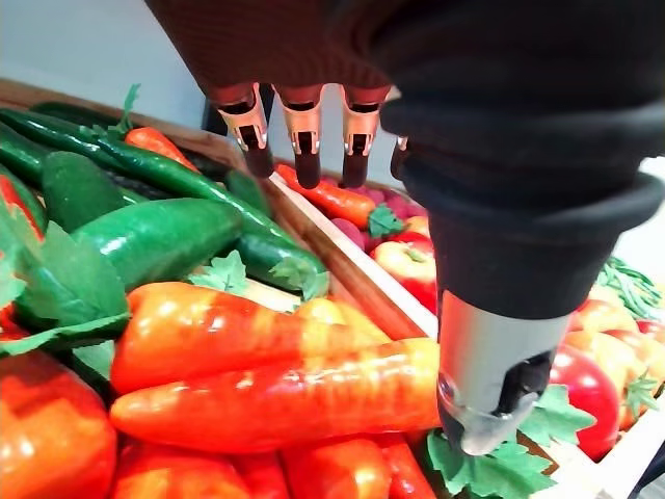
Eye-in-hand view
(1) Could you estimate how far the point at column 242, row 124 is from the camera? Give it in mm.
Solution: 150 mm
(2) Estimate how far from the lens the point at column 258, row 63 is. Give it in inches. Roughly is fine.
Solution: 3 in
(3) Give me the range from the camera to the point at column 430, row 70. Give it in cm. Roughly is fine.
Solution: 5 cm
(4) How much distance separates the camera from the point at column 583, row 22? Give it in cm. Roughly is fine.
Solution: 4 cm
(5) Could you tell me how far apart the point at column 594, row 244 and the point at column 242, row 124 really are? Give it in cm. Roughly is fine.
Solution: 15 cm
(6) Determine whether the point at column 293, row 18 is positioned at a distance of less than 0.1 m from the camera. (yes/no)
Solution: yes
